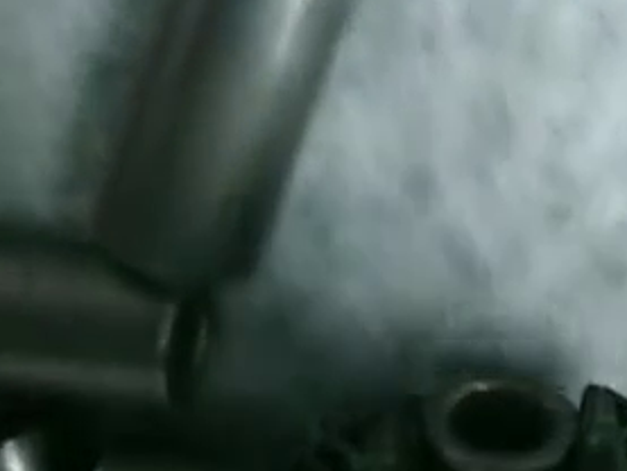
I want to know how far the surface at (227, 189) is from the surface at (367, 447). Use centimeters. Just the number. 3.2
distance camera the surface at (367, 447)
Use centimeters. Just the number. 11.2
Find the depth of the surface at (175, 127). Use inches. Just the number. 4.1
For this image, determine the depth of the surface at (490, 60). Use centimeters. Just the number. 10.8
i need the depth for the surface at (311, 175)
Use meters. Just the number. 0.118
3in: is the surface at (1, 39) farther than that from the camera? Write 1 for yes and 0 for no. 1
